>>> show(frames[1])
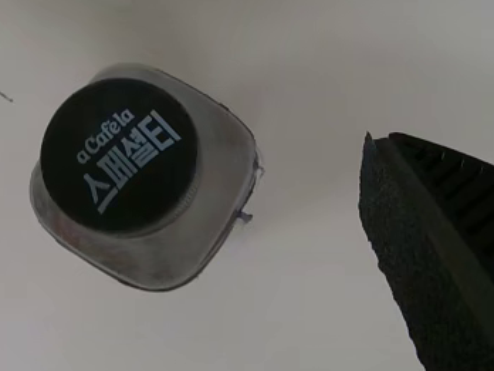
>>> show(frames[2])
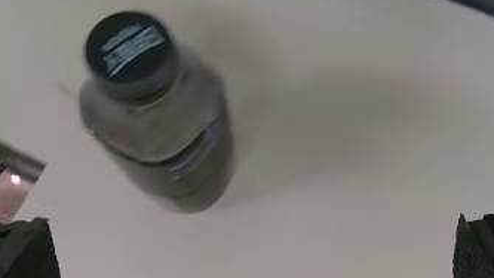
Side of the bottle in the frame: left.
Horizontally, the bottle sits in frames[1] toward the left.
